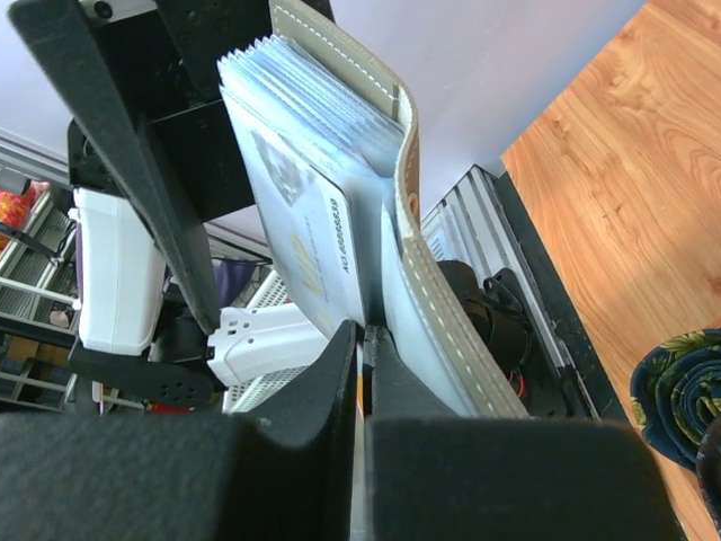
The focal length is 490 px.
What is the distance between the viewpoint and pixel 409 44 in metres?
0.589

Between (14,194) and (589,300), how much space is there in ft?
2.397

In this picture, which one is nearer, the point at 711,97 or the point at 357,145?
the point at 357,145

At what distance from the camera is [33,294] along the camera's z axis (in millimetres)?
3871

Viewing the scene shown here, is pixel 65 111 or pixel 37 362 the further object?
pixel 37 362

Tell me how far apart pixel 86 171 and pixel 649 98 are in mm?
513

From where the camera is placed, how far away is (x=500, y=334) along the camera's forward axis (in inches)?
18.36

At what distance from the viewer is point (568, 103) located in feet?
1.937

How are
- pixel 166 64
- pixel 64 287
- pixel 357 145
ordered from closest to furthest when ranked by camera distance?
1. pixel 357 145
2. pixel 166 64
3. pixel 64 287

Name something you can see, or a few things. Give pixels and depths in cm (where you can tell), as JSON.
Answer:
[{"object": "pale credit card", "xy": [308, 225]}, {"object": "stitched cover", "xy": [409, 229], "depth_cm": 10.9}]

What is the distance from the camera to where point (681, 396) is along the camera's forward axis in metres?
0.320

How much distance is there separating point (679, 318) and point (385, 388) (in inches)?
15.20

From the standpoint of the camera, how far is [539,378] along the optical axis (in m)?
0.470

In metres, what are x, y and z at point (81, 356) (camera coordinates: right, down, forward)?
(-0.233, 0.072, 0.417)

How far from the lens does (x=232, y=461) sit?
0.113ft

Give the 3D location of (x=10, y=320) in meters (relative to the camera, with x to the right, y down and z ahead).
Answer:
(-2.682, 0.386, 3.839)

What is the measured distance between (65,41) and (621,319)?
1.439ft

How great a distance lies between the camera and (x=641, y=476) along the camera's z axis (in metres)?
0.031
